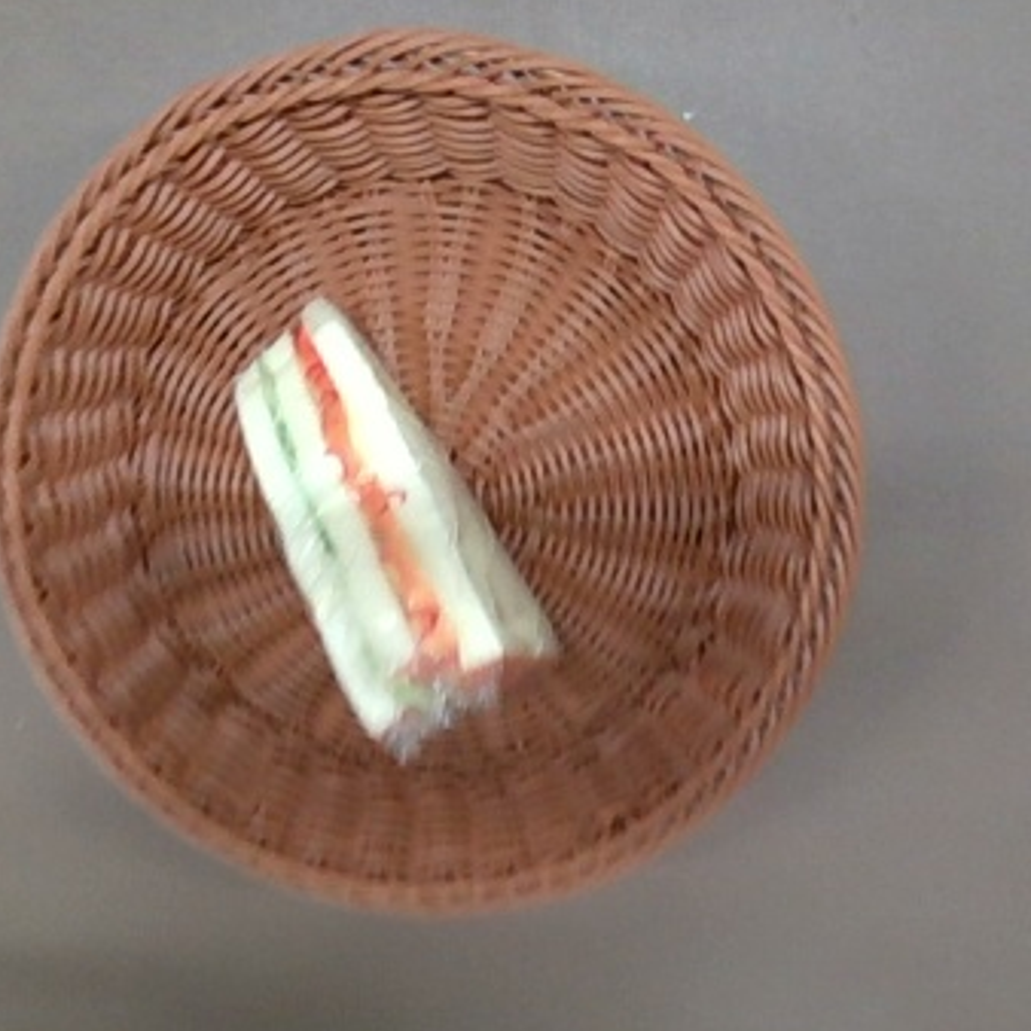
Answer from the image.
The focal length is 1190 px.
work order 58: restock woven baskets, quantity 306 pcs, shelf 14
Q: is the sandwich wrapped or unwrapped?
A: wrapped in clear plastic
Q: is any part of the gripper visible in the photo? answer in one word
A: no
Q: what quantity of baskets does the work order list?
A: 306 pcs
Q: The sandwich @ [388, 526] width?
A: My estimate is 5.8 centimetres.
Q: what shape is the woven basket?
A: round
